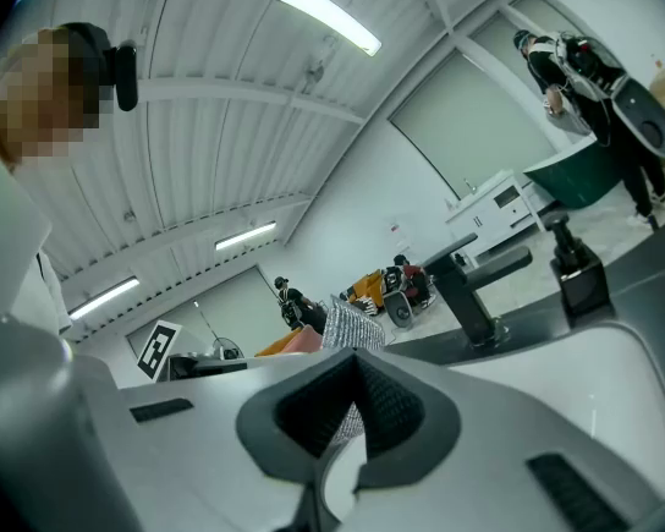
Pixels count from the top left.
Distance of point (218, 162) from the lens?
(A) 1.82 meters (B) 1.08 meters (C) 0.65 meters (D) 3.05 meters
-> (A) 1.82 meters
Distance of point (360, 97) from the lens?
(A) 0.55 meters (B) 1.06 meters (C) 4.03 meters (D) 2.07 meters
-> (D) 2.07 meters
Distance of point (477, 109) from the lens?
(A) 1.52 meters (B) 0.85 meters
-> (A) 1.52 meters
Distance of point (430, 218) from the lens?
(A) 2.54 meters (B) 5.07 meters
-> (A) 2.54 meters
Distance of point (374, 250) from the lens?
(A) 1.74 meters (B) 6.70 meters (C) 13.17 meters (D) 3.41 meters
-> (D) 3.41 meters
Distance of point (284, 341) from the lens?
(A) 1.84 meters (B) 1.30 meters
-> (B) 1.30 meters
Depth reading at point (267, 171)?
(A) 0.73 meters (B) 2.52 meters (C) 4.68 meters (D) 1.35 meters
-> (B) 2.52 meters
